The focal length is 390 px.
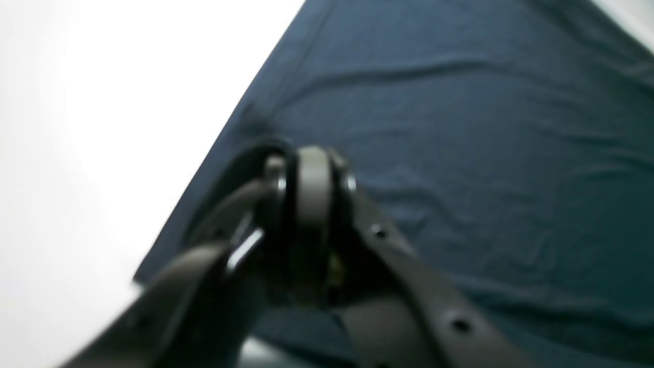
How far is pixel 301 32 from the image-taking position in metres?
0.321

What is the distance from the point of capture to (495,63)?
0.414m

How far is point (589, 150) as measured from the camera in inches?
16.56

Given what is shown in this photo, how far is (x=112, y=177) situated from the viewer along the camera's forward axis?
216mm

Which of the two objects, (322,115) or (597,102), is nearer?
(322,115)

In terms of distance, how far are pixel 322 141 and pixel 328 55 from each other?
0.082 m

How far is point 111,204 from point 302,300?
0.157 meters

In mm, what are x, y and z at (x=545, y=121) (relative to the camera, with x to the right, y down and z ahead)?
(220, -63, 408)

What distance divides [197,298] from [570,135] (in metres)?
0.451

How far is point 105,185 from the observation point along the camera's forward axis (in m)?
0.212

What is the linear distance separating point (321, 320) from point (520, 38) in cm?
39.8

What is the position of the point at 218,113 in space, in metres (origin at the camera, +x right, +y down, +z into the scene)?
(-0.074, -0.048, 0.260)

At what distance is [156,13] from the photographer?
0.276 metres

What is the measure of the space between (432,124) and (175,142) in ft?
0.695

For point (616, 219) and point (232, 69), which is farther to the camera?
point (616, 219)

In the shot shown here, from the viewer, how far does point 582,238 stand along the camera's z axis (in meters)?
0.360

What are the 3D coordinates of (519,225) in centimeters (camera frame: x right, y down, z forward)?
(16.0, 3.5, 33.2)

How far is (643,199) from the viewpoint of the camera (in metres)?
0.424

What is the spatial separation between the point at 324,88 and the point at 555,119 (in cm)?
26.3

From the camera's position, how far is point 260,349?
0.209 m

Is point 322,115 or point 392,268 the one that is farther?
point 322,115

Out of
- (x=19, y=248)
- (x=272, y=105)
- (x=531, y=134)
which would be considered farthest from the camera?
(x=531, y=134)

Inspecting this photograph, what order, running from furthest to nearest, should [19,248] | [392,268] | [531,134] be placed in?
[531,134] → [19,248] → [392,268]
